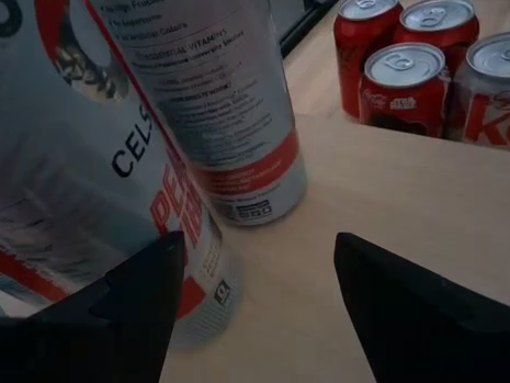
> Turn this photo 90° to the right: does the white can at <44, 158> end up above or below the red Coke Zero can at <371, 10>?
above
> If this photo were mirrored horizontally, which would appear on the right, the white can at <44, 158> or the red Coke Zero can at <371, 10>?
the white can
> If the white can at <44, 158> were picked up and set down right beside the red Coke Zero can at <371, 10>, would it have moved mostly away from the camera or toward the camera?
away from the camera
